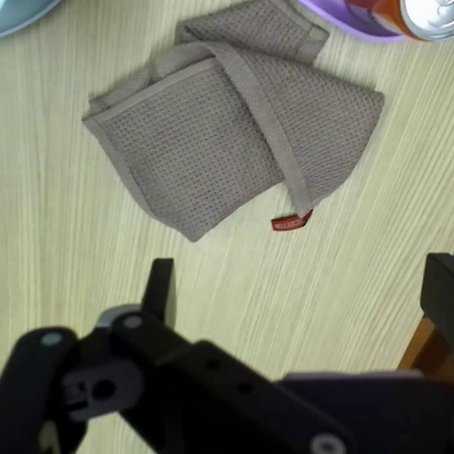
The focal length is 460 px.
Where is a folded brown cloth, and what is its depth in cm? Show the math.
Position in the image: (234, 120)
Endpoints: (142, 209), (314, 61)
Span in pixels = √((314 - 142)² + (209 - 61)²) = 227 px
Actual span ≈ 18.9 cm
Depth = focal length · actual span / span in pixels = 460 · 18.9 / 227 = 38.3 cm
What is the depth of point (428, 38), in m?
0.283
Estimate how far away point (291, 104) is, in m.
0.367
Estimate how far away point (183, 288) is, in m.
0.475
